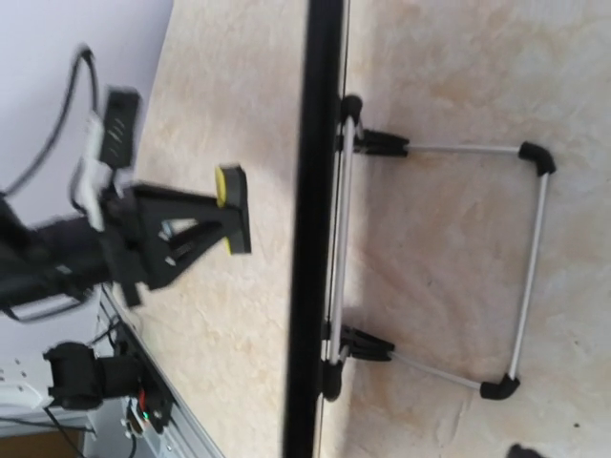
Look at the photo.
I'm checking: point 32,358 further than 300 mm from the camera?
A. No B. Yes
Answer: B. Yes
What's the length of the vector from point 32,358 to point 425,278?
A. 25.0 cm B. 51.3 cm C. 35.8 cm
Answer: B. 51.3 cm
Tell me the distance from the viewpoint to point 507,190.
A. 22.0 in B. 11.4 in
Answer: B. 11.4 in
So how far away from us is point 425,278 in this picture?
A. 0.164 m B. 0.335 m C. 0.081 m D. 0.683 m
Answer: B. 0.335 m
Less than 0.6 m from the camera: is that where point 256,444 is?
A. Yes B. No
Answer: A. Yes
